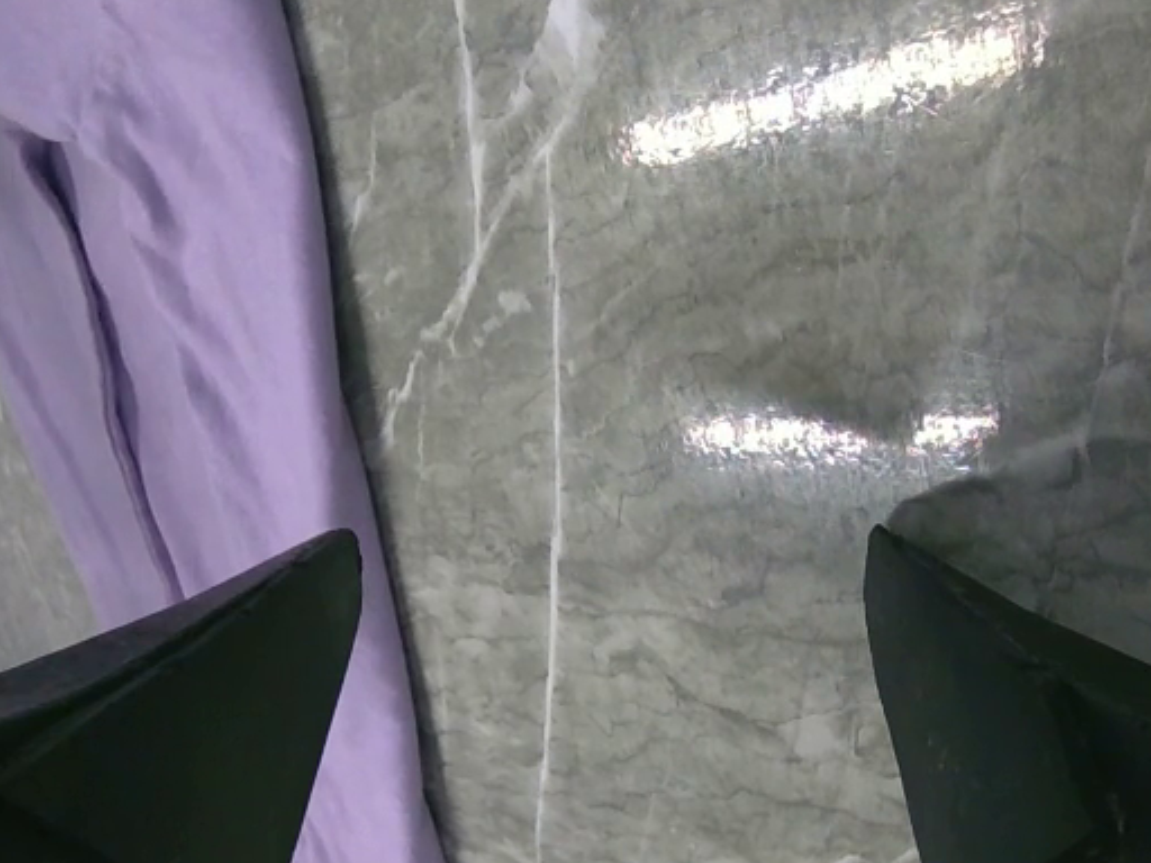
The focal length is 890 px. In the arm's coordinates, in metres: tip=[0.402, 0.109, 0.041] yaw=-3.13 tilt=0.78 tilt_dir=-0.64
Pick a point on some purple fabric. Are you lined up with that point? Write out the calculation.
Purple fabric: at (106, 100)
Going straight down, the gripper lands at: (705, 489)
Gap right in the image: about -0.192 m
Gap up in the image: about 0.064 m
Image right, in the arm's axes = (cos(yaw), sin(yaw)) = (cos(-3.13), sin(-3.13)) = (-1.000, -0.012)
Image up, in the arm's axes = (-sin(yaw), cos(yaw)) = (0.012, -1.000)
Move = gap right * image right + gap up * image up = -0.192 * (-1.000, -0.012) + 0.064 * (0.012, -1.000) = (0.193, -0.062) m
Target = tip + move = (0.402, 0.109) + (0.193, -0.062) = (0.595, 0.047) m
Distance to move = sqrt(0.193^2 + (-0.062)^2) = 0.203 m
Lined up (within 0.02 m)? 0.203 >= 0.02, so no
